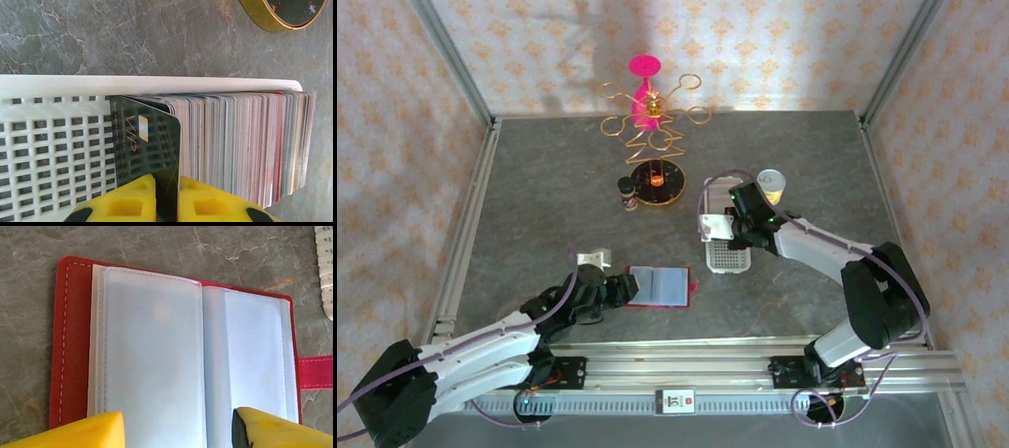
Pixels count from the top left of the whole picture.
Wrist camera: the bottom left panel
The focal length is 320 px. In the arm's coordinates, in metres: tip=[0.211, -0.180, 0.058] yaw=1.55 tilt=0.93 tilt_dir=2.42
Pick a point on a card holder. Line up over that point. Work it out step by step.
Card holder: pixel (186, 364)
Where the gripper would land: (100, 411)
Error right in the picture: about 0.036 m
Error up in the picture: about 0.019 m
Picture right, in the arm's axes = (cos(yaw), sin(yaw)) = (cos(1.55), sin(1.55)) = (0.021, 1.000)
Picture up, in the arm's axes = (-sin(yaw), cos(yaw)) = (-1.000, 0.021)
Move = error right * picture right + error up * picture up = 0.036 * (0.021, 1.000) + 0.019 * (-1.000, 0.021) = (-0.018, 0.036) m
Target = tip + move = (0.211, -0.180) + (-0.018, 0.036) = (0.193, -0.144) m
Distance to move = sqrt((-0.018)^2 + 0.036^2) = 0.040 m
Lined up before moving (within 0.02 m)? 0.040 >= 0.02, so no
